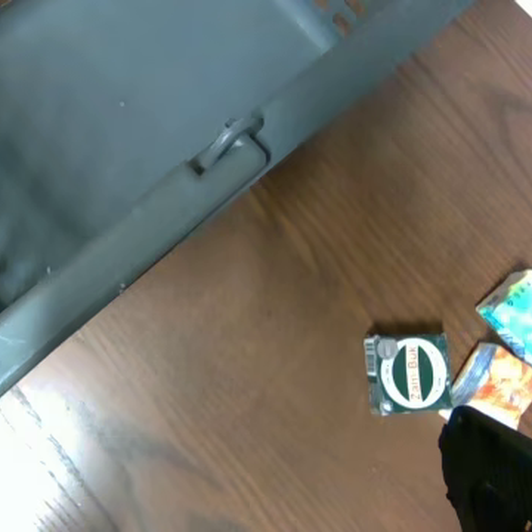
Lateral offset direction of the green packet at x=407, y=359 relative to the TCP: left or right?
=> right
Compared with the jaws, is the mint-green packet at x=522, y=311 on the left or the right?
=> right
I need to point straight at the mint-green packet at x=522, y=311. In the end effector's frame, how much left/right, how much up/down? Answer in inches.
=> 10.3in to the right; 5.2in down
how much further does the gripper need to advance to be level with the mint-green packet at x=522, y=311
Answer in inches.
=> about 10.5in
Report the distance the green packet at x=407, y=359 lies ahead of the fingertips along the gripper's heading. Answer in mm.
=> about 243mm
